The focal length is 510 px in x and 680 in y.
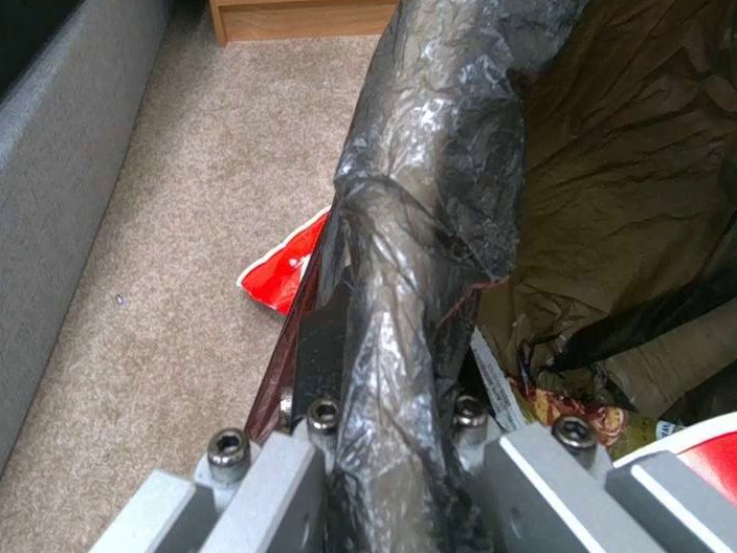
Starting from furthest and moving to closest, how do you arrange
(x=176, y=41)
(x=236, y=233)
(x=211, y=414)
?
(x=176, y=41)
(x=236, y=233)
(x=211, y=414)

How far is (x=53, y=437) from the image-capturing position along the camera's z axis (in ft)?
1.696

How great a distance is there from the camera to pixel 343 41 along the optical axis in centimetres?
86.4

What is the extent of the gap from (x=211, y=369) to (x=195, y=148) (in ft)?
0.971

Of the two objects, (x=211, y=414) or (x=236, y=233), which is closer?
(x=211, y=414)

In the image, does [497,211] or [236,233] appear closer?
[497,211]

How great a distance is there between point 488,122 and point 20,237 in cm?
52.4

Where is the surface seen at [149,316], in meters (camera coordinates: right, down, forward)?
(-0.262, 0.036, 0.590)

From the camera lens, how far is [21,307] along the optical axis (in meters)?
0.501

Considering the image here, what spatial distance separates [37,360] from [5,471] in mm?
89

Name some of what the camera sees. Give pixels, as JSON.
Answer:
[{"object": "folded dark liner", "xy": [396, 293]}]

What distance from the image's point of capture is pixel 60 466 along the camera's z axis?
1.649 feet

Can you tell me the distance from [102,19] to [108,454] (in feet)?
1.333

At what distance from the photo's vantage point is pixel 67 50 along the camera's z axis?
53.9cm

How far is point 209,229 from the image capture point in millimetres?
657

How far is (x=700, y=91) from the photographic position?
23.7 centimetres

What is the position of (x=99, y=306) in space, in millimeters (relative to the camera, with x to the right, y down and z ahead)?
(-328, 28, 598)

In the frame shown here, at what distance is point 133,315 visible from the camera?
592 mm
